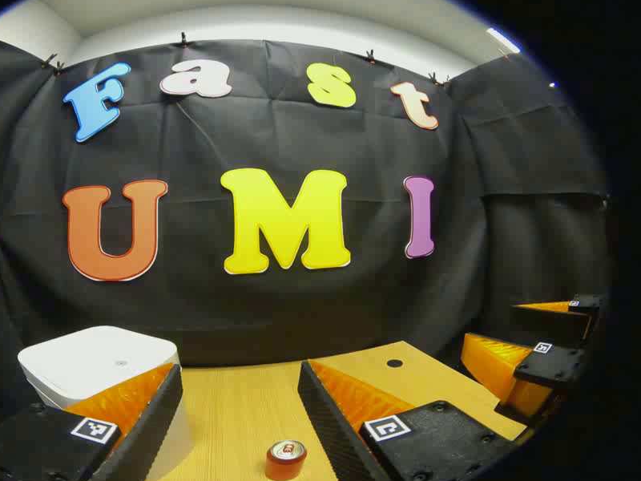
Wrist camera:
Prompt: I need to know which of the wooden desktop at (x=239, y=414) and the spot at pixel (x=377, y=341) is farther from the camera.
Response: The spot at pixel (x=377, y=341).

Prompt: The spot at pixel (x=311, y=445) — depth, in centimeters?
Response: 34.3 centimeters.

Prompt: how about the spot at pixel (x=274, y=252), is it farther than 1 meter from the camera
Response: No.

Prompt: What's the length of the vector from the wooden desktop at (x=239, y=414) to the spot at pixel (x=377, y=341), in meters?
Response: 0.476 meters.

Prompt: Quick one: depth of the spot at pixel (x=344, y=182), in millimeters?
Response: 688 millimeters.

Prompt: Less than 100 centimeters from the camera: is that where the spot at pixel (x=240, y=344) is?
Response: Yes.

